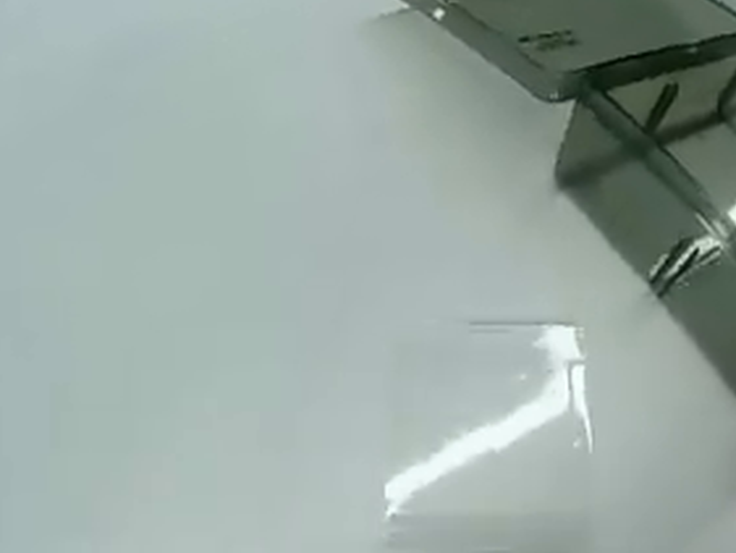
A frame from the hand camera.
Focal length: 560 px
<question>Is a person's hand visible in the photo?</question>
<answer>No, no hand is visible in the photo.</answer>
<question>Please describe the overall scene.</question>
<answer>The photo shows a plain, pale surface with a clear, glossy, roughly square item near the bottom, which carries a bright streak of reflected light. In the upper right corner, part of a dark grey-green structure with bars and angular panels extends into view. The image is somewhat blurry, and the left side is empty.</answer>
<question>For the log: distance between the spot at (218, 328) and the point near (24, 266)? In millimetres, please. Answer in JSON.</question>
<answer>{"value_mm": 88}</answer>
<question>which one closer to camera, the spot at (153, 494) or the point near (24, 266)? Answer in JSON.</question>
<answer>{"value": "spot at (153, 494)"}</answer>
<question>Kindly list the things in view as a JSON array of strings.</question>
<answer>["pale surface", "clear glossy square item", "dark angular structure with bars"]</answer>
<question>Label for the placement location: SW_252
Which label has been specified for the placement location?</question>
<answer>SW_252</answer>
